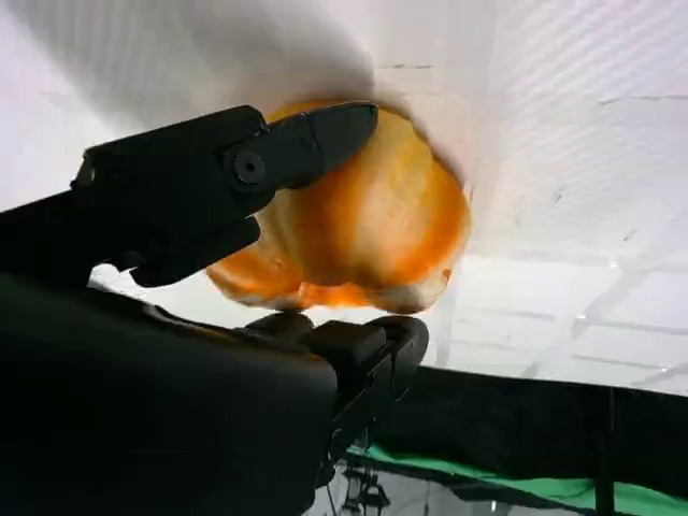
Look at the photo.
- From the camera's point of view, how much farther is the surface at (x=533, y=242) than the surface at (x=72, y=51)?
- 5.1 cm
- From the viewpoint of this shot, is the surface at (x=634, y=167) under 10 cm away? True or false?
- false
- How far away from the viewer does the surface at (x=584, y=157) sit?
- 13.7 cm
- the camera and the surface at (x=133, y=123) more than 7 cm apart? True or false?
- true
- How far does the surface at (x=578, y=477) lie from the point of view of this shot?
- 62.5 cm
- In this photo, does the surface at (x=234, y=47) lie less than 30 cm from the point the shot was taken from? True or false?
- true
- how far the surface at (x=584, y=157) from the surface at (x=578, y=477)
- 66.5 cm
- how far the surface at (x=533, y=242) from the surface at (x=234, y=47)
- 14.6 cm
